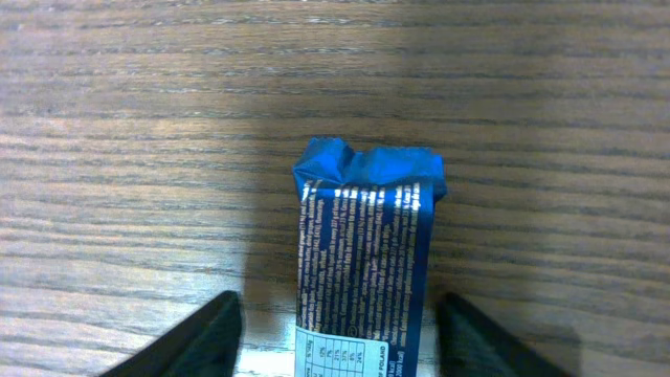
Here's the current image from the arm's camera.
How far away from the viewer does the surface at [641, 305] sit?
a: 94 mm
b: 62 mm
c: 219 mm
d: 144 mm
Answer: a
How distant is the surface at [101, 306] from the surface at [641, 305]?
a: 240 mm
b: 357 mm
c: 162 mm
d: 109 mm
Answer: c
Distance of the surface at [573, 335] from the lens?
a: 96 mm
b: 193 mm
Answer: a
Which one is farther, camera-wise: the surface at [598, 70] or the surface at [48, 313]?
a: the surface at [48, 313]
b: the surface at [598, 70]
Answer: a
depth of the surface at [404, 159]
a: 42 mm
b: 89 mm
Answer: b
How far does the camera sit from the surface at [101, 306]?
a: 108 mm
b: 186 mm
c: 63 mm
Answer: a
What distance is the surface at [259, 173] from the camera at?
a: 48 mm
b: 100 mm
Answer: b
